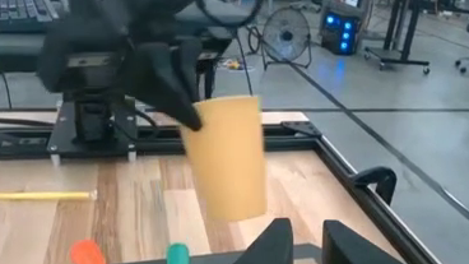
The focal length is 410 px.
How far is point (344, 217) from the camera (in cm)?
55.6
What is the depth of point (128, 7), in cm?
33.9
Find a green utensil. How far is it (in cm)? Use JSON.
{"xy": [179, 258], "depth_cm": 31.3}
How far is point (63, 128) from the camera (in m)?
0.637
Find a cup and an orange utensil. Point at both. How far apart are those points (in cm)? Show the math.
Cup: pixel (226, 146), depth ~ 35.3 cm
Orange utensil: pixel (84, 251), depth ~ 29.5 cm
Gap across the image ~ 12.4 cm
Depth gap = 35.3 - 29.5 = 5.8 cm
Total distance = sqrt(gap across the image**2 + depth gap**2) = sqrt(12.4**2 + 5.8**2) = 13.7 cm
